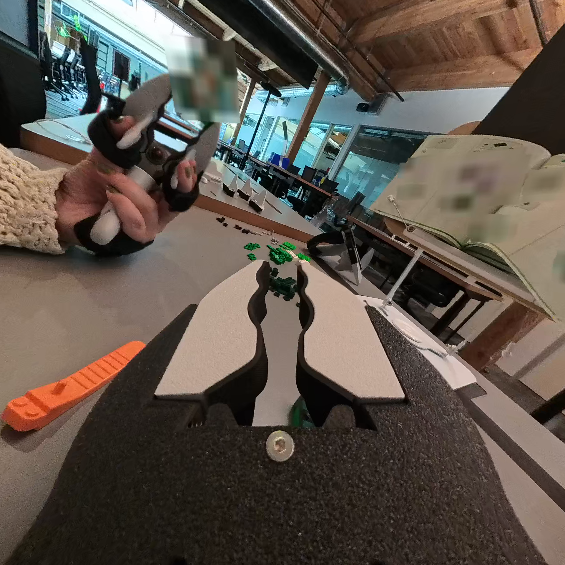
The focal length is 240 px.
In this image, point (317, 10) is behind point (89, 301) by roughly 375 cm.
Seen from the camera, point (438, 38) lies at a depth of 351 cm.
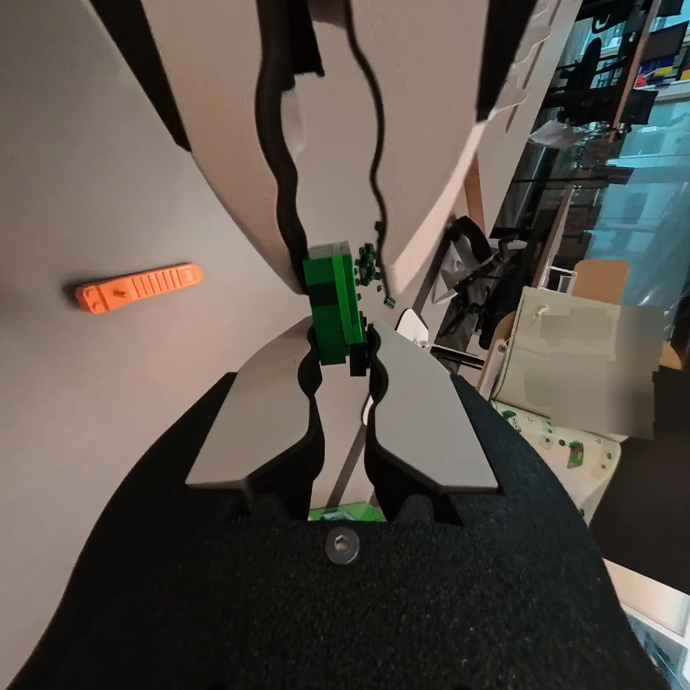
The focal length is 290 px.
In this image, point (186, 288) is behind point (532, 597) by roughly 17 cm.
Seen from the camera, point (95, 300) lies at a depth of 17 cm.
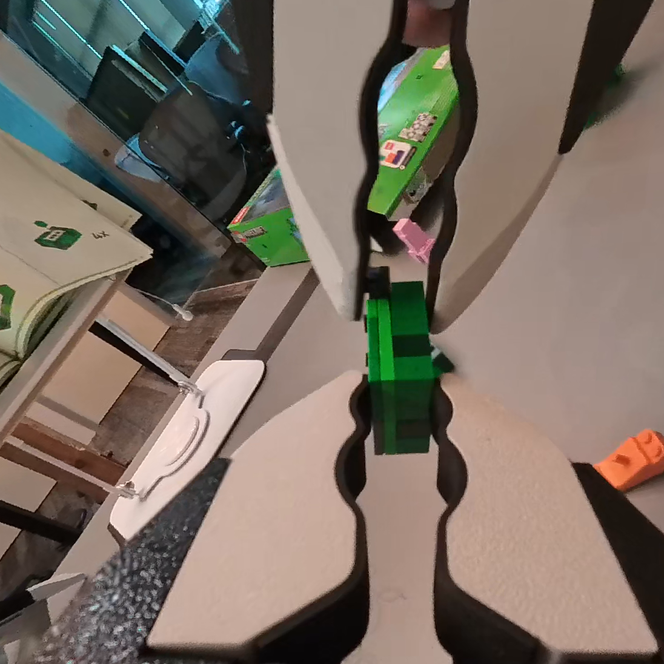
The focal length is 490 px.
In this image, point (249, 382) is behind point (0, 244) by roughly 8 cm.
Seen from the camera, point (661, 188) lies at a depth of 29 cm.
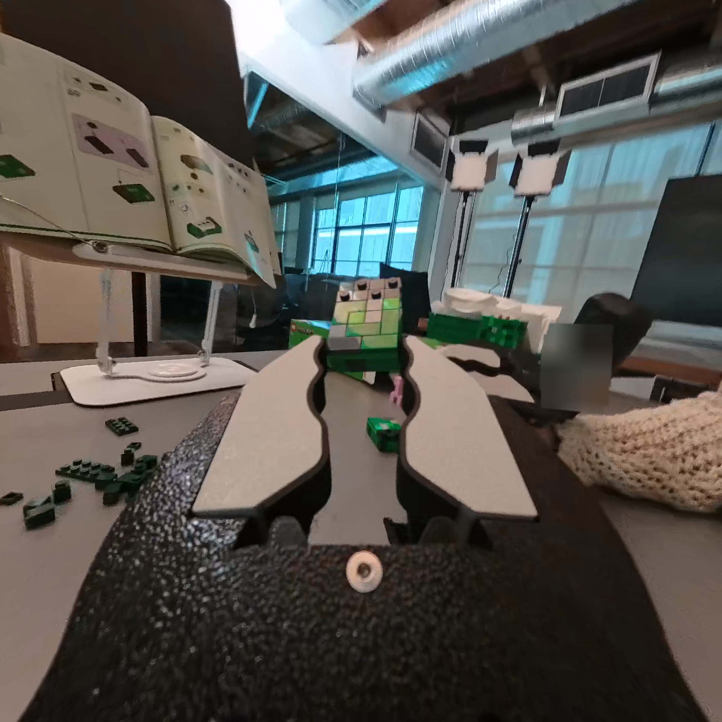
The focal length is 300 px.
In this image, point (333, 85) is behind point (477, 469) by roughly 268 cm.
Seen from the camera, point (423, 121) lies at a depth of 365 cm.
